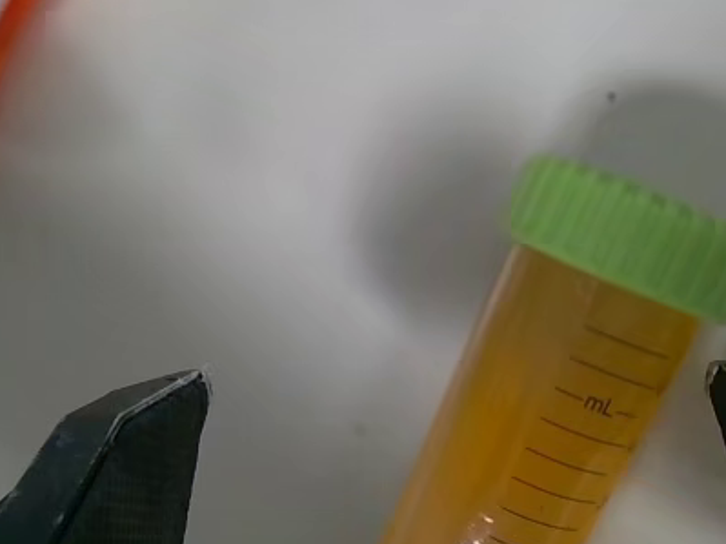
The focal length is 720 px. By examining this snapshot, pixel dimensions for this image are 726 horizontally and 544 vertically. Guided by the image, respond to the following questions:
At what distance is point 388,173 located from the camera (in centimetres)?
13.9

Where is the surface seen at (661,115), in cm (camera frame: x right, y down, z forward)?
(4.8, -2.5, 11.6)

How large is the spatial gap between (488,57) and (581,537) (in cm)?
8.3

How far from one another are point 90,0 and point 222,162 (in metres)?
0.06

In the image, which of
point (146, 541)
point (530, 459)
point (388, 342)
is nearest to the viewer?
point (146, 541)

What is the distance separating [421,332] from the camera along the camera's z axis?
133 millimetres

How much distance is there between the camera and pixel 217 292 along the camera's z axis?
157mm

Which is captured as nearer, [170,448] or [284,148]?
[170,448]

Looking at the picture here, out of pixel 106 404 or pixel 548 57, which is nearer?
pixel 106 404

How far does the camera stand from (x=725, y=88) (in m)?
0.11

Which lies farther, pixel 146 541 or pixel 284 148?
pixel 284 148

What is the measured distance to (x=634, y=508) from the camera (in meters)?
0.11

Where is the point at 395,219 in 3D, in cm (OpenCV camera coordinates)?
(0.6, -1.0, 13.7)

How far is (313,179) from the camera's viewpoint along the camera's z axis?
148mm

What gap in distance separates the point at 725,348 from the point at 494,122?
0.05 m

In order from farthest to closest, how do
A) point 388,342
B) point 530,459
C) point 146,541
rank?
point 388,342 > point 530,459 > point 146,541

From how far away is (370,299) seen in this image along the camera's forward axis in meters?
0.14

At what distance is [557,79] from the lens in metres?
0.12

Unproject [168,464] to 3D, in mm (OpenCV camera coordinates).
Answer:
(-23, 23, 84)

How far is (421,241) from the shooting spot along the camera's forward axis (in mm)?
134

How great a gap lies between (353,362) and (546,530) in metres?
0.05

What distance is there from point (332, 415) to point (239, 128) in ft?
0.21

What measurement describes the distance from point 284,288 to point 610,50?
0.07 m
